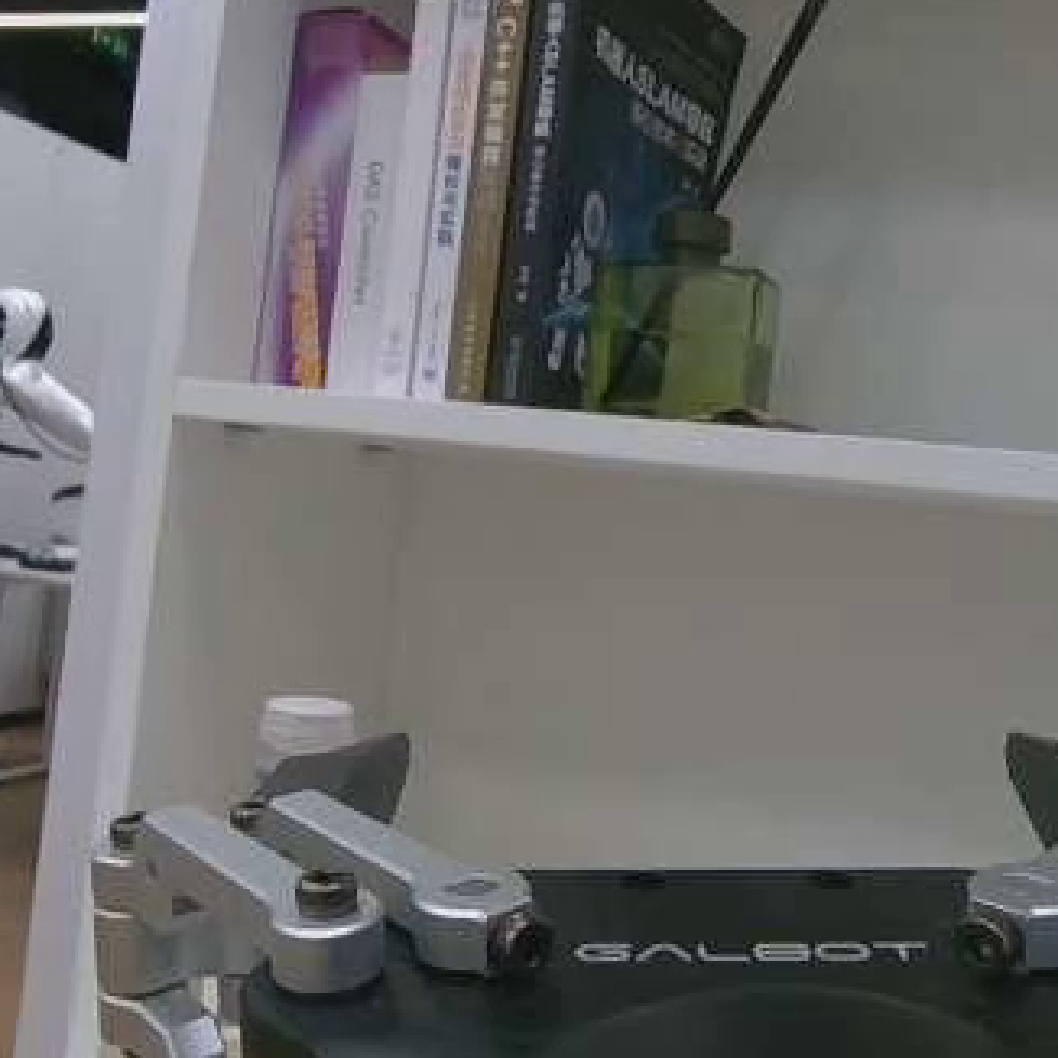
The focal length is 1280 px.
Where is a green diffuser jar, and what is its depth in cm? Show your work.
Pixel: (686, 319)
Edge pixels: (595, 306), (773, 320)
Size in the image = sqrt((773 - 595)^2 + (320 - 306)^2) = 179 px
Actual size: about 9.3 cm
Distance = focal length * actual size / size in the image = 1280 * 9.3 / 179 = 66.5 cm
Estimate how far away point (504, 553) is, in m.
0.811
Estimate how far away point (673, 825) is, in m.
0.767
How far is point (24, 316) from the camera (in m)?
3.094
